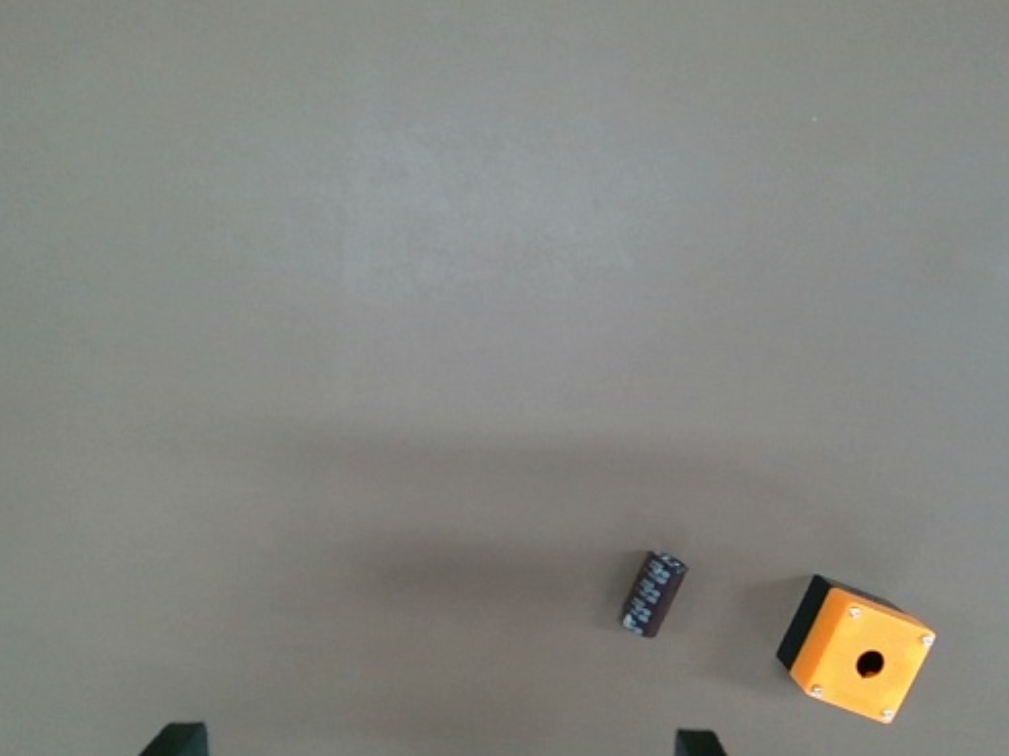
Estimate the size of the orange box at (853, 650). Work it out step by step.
Actual size ≈ 8.2 cm
Edge pixels: (830, 701), (878, 599)
Apparent size = sqrt((878 - 830)^2 + (701 - 599)^2) = 113 px
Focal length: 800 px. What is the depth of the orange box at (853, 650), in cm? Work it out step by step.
Distance = focal length * actual size / apparent size = 800 * 8.2 / 113 = 58.1 cm
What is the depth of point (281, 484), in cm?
60.3
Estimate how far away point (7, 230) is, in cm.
56.5
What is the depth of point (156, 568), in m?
0.614
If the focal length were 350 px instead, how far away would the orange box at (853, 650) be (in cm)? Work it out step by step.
Distance = focal length * actual size / apparent size = 350 * 8.2 / 113 = 25.4 cm
